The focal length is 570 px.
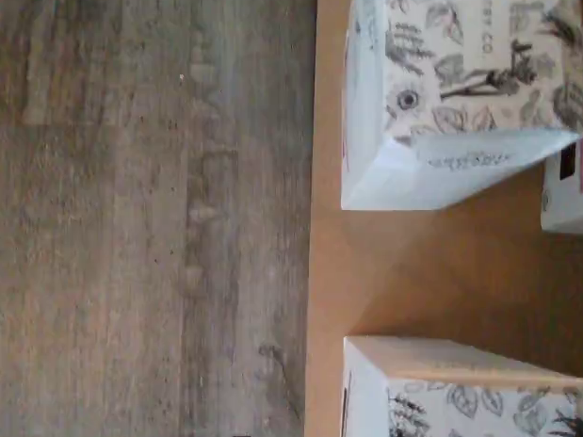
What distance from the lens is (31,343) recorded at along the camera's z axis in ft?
1.382

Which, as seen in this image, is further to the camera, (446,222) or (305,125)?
(305,125)

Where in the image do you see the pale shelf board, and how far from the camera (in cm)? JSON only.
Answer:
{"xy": [412, 274], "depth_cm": 35.7}

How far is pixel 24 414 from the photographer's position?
0.416 m

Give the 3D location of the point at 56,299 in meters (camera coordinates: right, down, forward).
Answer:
(-0.174, 0.060, 0.425)

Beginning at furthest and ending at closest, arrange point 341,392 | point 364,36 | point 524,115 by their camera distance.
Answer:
1. point 341,392
2. point 364,36
3. point 524,115

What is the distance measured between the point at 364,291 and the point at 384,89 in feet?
0.635

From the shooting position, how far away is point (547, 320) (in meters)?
0.352

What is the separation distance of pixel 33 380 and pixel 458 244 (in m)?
0.317

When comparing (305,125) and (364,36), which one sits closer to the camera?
(364,36)

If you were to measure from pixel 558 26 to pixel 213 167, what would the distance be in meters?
0.295

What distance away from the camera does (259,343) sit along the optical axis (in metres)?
0.424

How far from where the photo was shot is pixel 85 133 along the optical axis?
0.438 metres

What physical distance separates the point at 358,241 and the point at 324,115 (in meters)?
0.085

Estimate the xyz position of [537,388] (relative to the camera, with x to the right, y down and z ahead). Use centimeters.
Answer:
(7.2, 5.0, 16.6)

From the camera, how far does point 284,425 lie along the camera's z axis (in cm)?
41.8

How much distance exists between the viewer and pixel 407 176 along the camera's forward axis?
0.229 metres

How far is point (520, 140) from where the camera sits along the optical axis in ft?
0.604
